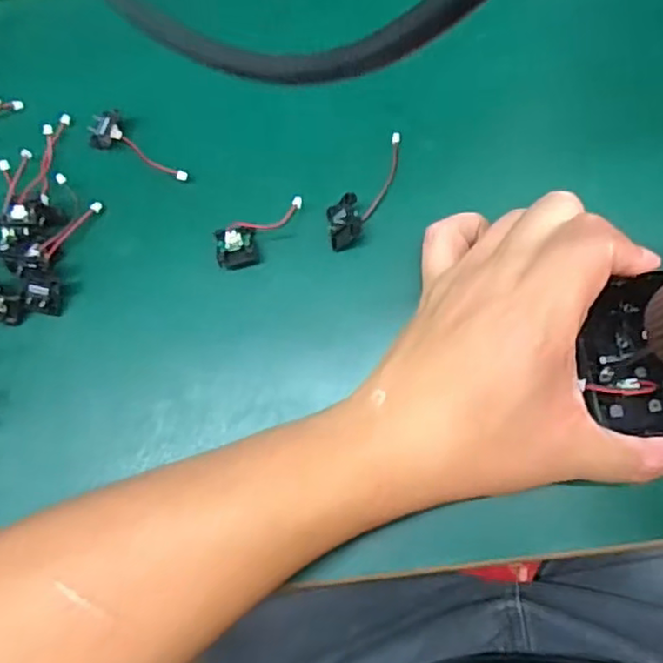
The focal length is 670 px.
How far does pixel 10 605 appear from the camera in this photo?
0.851 feet

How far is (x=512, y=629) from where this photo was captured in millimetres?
426

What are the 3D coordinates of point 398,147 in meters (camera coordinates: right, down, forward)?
(0.035, -0.096, 0.348)

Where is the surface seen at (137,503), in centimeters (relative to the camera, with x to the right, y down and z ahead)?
(-8.0, 7.1, 27.7)

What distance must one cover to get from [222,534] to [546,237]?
175 millimetres

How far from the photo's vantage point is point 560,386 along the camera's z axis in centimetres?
25.9

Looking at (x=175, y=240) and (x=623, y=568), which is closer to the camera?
(x=175, y=240)

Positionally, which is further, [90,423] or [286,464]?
[90,423]

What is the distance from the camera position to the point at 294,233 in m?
0.350

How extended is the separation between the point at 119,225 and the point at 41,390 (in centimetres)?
9.7

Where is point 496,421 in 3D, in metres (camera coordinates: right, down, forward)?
(0.064, 0.035, 0.260)

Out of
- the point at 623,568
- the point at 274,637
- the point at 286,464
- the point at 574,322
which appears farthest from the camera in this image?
the point at 274,637

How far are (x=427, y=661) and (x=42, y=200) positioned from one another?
0.359 meters

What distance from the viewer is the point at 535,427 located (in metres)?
0.261

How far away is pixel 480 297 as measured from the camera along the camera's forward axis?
271 mm

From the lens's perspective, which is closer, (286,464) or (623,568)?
(286,464)

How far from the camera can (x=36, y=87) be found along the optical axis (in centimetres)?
38.2

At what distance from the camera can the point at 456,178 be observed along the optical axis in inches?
14.12

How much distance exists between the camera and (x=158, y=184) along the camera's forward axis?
1.188 ft

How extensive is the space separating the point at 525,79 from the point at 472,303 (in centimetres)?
16.0

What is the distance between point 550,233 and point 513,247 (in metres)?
0.015

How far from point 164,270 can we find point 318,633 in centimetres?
28.2

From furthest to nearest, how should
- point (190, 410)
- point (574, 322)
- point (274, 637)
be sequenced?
point (274, 637)
point (190, 410)
point (574, 322)
